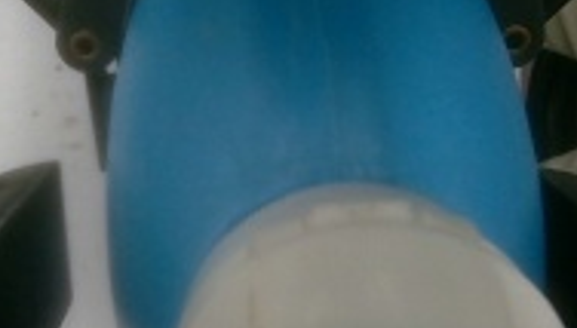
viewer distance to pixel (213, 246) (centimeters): 6.8
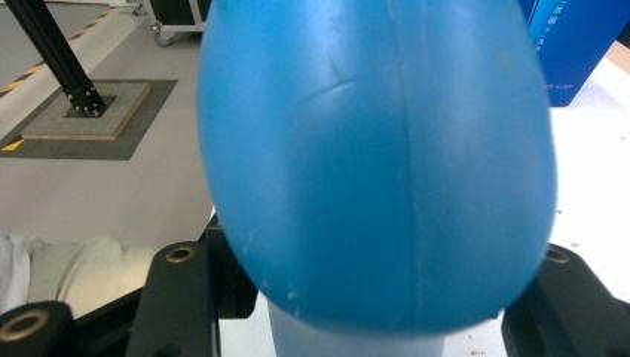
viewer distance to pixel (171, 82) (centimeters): 167.1
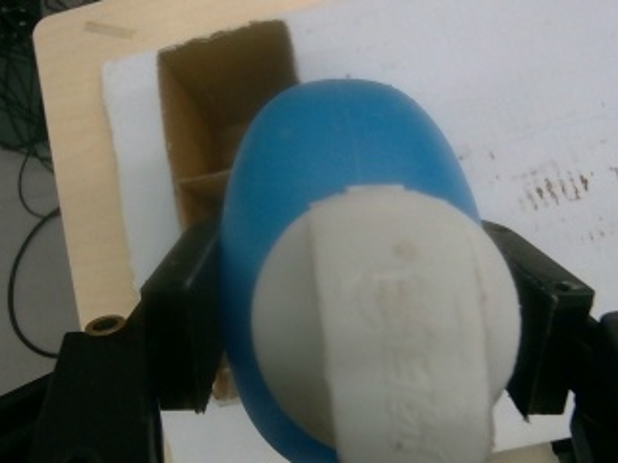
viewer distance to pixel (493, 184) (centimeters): 43.1
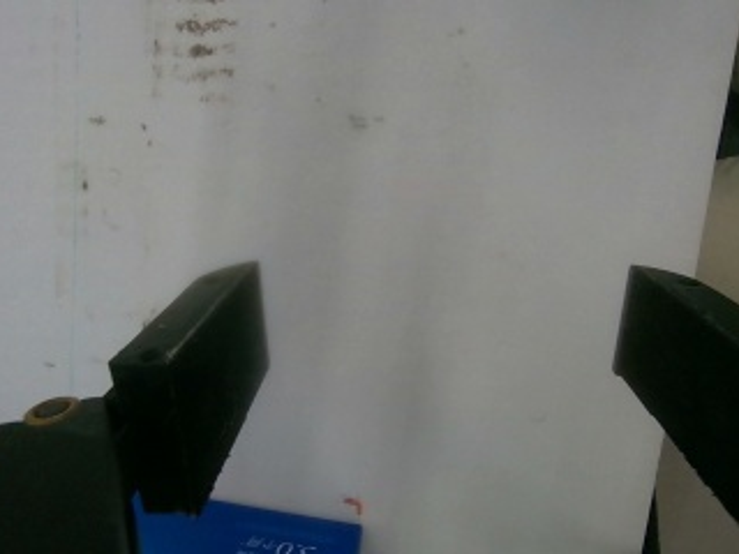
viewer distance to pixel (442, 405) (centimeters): 24.0
